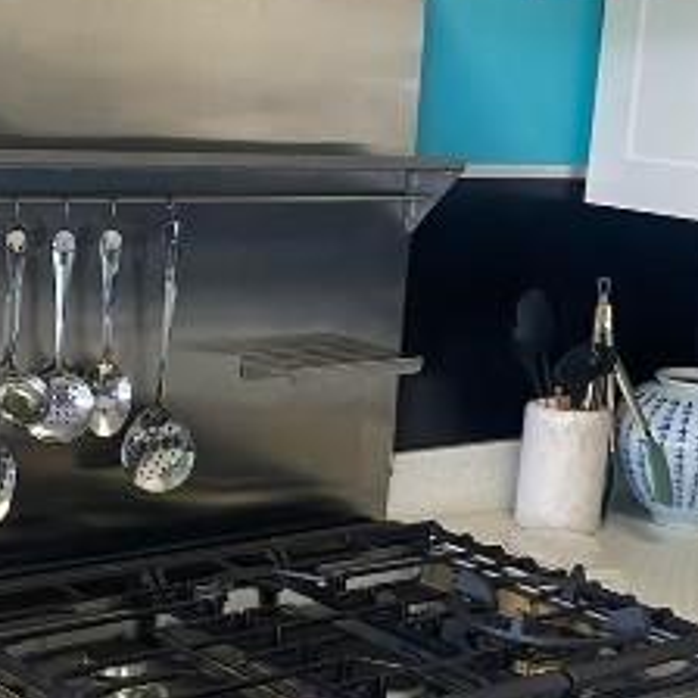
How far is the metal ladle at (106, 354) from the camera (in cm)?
210.5
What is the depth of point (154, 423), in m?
2.172
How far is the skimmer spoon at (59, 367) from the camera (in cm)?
206.1
